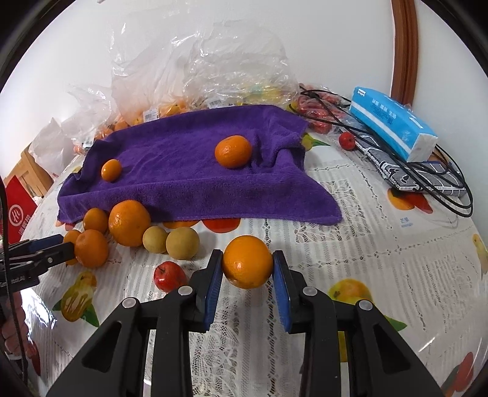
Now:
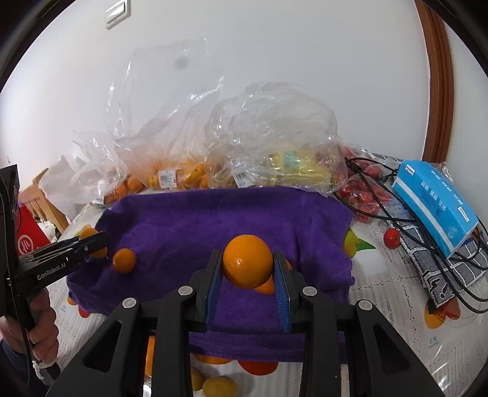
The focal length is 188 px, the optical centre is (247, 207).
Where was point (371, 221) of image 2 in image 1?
[327, 131]
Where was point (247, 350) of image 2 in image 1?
[208, 195]
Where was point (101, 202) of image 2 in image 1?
[90, 144]
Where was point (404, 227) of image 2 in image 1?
[359, 135]
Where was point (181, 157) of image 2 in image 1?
[164, 96]
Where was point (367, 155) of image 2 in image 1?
[327, 90]
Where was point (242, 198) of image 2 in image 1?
[213, 116]
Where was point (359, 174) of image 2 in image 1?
[316, 98]
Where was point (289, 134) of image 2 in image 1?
[249, 61]
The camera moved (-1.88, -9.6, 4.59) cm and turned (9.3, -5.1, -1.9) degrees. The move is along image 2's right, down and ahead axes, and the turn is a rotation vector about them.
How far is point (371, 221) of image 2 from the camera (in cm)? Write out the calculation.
In image 1: (327, 131)
Lens distortion: too large to triangulate
Depth by eye: about 22.9 cm
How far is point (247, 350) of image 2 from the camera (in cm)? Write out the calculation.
In image 1: (208, 195)
Lens distortion: too large to triangulate
Depth by eye: about 11.5 cm
